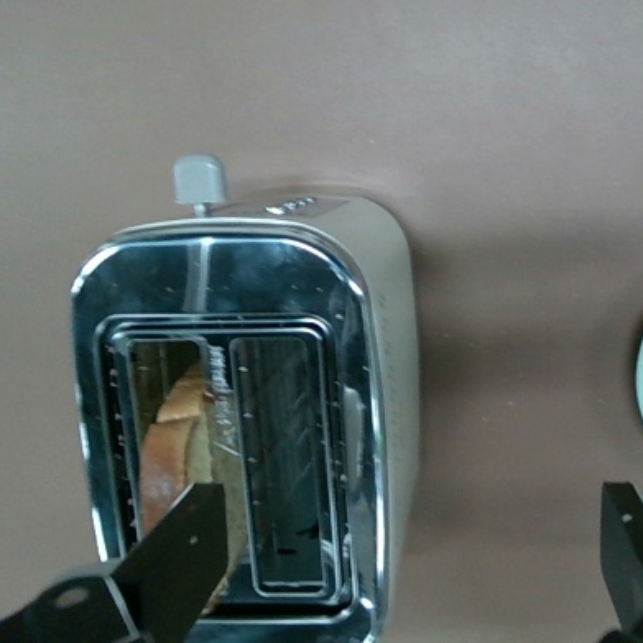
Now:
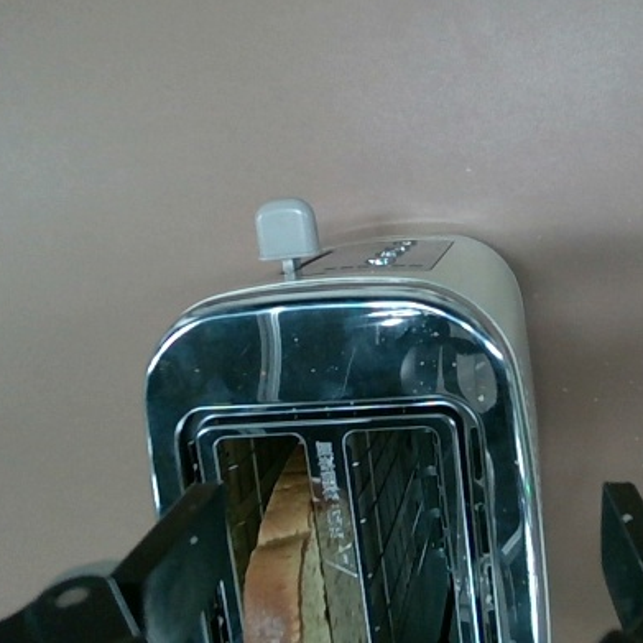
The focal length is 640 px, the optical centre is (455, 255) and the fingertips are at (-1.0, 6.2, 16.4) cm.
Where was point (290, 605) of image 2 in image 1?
[177, 462]
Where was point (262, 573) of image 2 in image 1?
[157, 439]
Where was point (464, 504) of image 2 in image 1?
[325, 402]
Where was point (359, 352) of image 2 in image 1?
[245, 276]
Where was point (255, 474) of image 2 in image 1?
[163, 378]
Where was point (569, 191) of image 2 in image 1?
[457, 165]
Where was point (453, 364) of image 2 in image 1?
[318, 289]
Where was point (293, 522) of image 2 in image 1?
[187, 407]
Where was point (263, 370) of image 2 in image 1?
[169, 287]
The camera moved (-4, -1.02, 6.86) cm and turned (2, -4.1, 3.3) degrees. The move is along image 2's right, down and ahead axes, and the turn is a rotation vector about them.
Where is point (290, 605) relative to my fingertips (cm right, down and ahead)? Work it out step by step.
In image 1: (177, 462)
Lens distortion: small
With the camera's turn undone = (177, 462) rotated by (-2, 4.1, -3.3) degrees = (240, 495)
Parallax in y = 495 - 605 = -110 px
Pixels from centre = 495 - 255 = 240 px
Depth = (focal length * move down - pixels from centre * move ahead) / parallax = (640 * (-1.02) - 240 * 6.86) / (-110) = (-652.8 - 1646.4) / (-110) = -2299.2 / (-110) = 20.9 cm
Right of the camera ≈ -5.5 cm
Down from the camera ≈ 11.6 cm
From the fingertips = (right, down, depth) - fingertips = (-5.5, 11.6, 20.9) - (-1.0, 6.2, 16.4) = (-4.5, 5.4, 4.5) cm
If I closed now, would that point be between the fingertips? no
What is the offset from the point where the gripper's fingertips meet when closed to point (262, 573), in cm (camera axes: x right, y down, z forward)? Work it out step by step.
In image 1: (157, 439)
Lens distortion: small
With the camera's turn undone = (157, 439) rotated by (-2, 4.1, -3.3) degrees = (219, 473)
Parallax in y = 473 - 573 = -100 px
Pixels from centre = 473 - 255 = 218 px
Depth = (focal length * move down - pixels from centre * move ahead) / parallax = (640 * (-1.02) - 218 * 6.86) / (-100) = (-652.8 - 1495.48) / (-100) = -2148.28 / (-100) = 21.5 cm
Right of the camera ≈ -6.6 cm
Down from the camera ≈ 10.8 cm
From the fingertips = (right, down, depth) - fingertips = (-6.6, 10.8, 21.5) - (-1.0, 6.2, 16.4) = (-5.6, 4.6, 5.1) cm
If I closed now, would that point be between the fingertips? no
